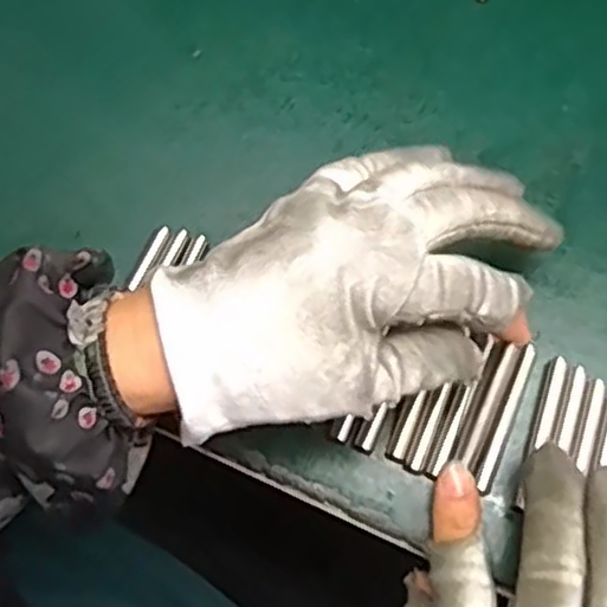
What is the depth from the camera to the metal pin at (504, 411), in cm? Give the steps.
Edges: (527, 345), (481, 494)
Actual size parallel to the image plane ≈ 5.9 cm
Size in pixels = √((527 - 481)² + (494 - 345)²) = 156 px
Focal length ≈ 780 px
Distance from the camera = focal length × actual size / size in pixels = 780 × 5.9 / 156 = 29.5 cm
